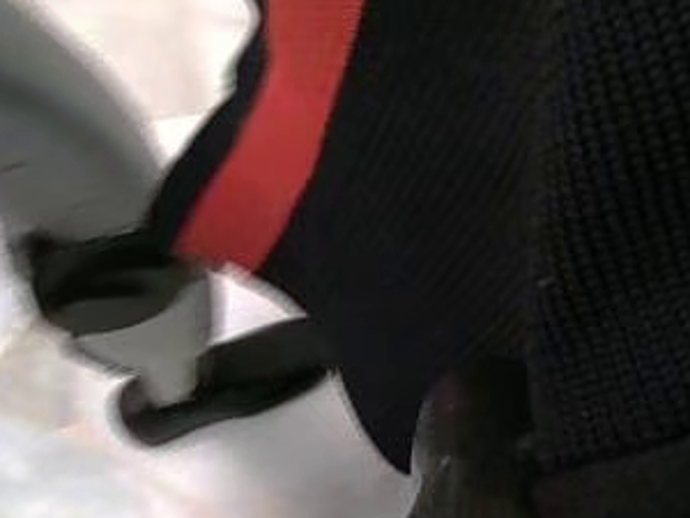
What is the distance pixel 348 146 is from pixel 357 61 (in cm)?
1.2

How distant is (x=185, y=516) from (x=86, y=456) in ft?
0.325

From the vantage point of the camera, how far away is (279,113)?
12.8 cm

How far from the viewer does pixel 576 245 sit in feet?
0.197

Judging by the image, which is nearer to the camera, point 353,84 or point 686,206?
point 686,206

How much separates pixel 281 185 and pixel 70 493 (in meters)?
0.710

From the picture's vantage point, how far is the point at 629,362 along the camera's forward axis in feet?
0.198

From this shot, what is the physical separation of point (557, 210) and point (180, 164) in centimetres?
10.6

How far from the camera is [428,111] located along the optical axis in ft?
0.352

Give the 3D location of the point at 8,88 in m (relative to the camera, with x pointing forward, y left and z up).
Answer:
(0.337, 0.111, 0.055)

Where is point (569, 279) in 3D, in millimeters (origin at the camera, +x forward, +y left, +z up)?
(61, -15, -1)

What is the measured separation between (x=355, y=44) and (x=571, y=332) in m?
0.061

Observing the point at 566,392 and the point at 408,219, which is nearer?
the point at 566,392

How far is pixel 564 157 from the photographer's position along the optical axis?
0.060 metres

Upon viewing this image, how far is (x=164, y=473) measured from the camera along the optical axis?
0.781 m

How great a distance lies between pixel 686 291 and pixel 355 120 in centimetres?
6.6

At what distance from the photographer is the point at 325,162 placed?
126mm

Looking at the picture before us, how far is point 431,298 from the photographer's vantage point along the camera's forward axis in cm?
11.7

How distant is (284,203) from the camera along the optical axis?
13.7 centimetres

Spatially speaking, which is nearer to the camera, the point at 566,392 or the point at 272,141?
the point at 566,392

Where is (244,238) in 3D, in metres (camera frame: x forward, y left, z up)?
(0.147, 0.015, 0.003)
